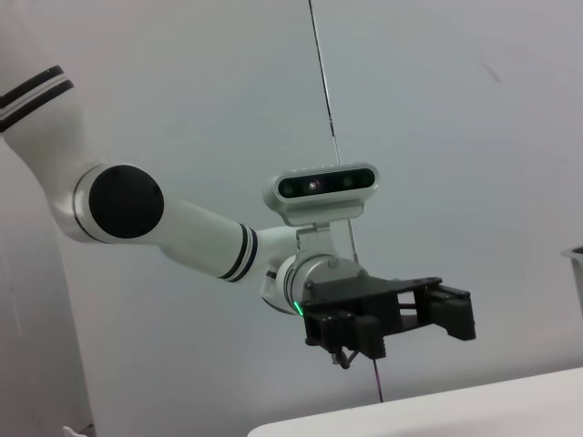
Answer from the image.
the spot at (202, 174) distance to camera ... 74.3 cm
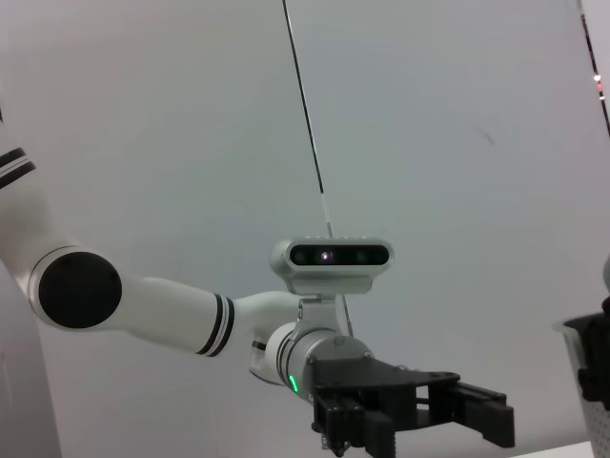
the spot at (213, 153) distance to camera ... 75.6 cm
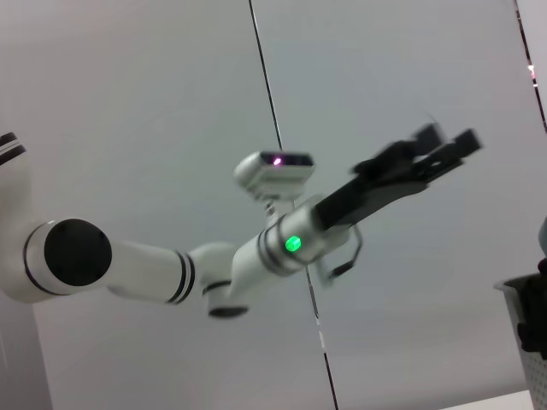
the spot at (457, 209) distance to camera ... 78.1 cm
